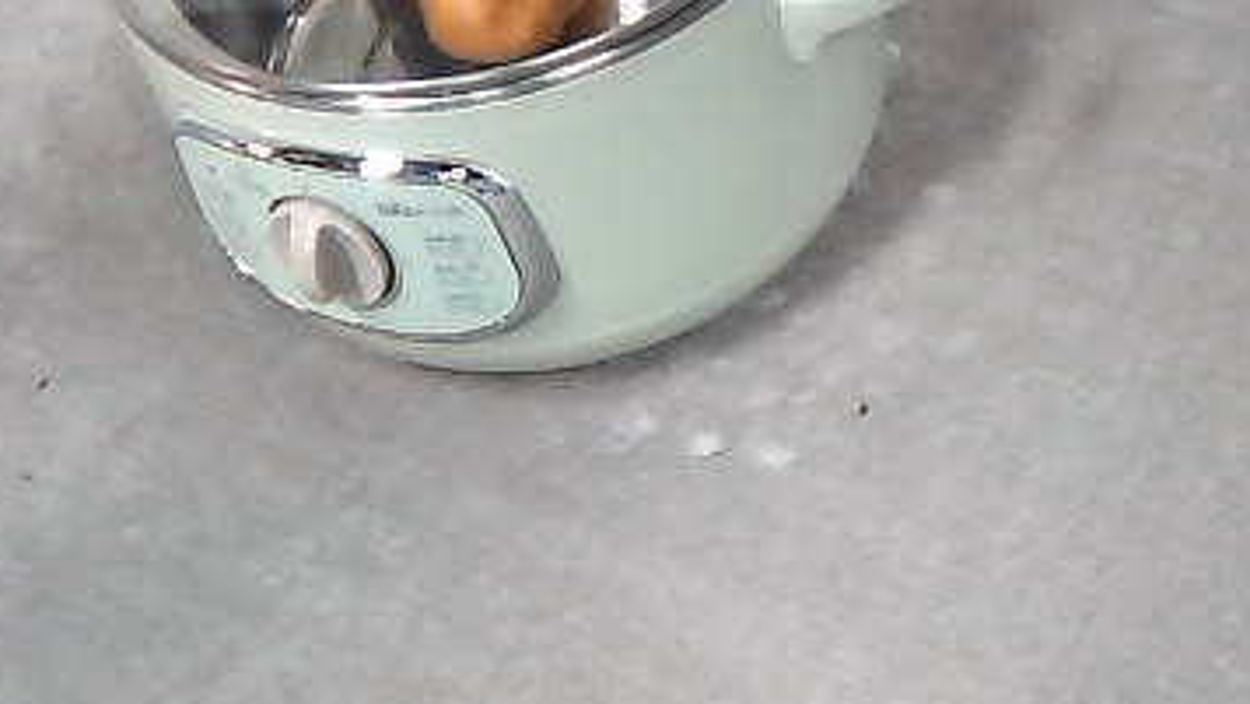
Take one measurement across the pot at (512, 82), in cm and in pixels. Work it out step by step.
True size ≈ 22.8 cm
Edges: (138, 61), (887, 61)
Size in the image = 887 - 138 = 749 px
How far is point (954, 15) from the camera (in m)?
0.612
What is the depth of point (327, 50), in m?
0.561
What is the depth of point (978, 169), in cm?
57.2
